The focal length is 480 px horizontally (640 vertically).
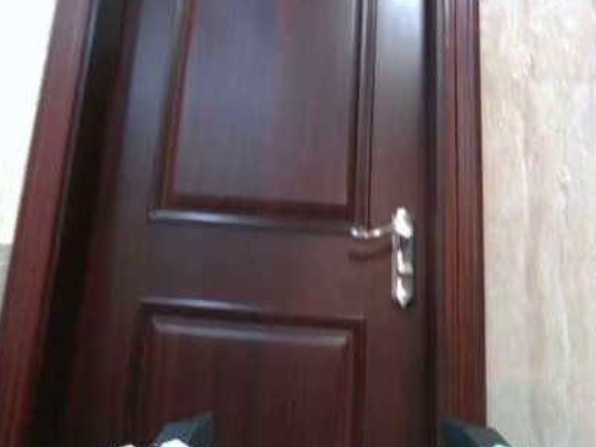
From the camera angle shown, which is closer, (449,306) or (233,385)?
(449,306)

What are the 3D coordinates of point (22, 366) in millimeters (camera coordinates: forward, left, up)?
(783, 457, -179)

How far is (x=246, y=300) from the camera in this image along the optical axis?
912mm

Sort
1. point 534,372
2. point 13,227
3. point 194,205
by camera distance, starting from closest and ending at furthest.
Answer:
point 534,372, point 13,227, point 194,205

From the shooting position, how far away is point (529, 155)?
0.854 m

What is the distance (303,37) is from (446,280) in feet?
1.681

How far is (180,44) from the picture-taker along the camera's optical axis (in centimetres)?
107.3

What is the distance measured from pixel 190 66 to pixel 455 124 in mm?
563

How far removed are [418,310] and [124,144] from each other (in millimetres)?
651

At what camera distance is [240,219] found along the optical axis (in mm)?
957

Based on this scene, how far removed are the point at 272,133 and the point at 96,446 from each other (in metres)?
0.567

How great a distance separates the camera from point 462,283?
78.7 cm

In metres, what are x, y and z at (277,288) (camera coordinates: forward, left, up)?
(0.915, 0.040, -0.095)

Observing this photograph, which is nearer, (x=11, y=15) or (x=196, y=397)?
(x=196, y=397)

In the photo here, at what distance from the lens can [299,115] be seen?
101.3cm

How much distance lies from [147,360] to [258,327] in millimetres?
214

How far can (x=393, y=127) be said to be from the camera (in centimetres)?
99.1

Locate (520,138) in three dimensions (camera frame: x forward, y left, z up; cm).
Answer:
(86.2, -40.0, 11.3)

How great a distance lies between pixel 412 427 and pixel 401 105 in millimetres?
487

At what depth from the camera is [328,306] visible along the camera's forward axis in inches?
35.48

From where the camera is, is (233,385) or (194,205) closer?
(233,385)

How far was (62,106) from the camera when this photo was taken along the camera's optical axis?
0.907 m

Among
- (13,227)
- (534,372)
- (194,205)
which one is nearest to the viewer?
(534,372)
